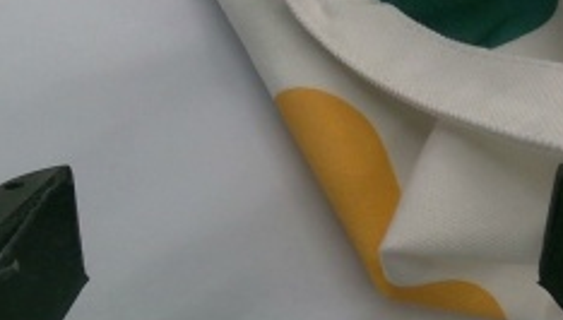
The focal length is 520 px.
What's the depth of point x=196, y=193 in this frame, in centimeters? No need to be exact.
Approximately 17 cm.
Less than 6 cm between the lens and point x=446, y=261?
No.
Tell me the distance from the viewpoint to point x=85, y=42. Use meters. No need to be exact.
Approximately 0.20 m.
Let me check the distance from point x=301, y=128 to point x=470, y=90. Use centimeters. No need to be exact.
Approximately 5 cm.
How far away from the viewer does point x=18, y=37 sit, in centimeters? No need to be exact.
Approximately 19 cm.
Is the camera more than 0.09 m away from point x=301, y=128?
Yes.
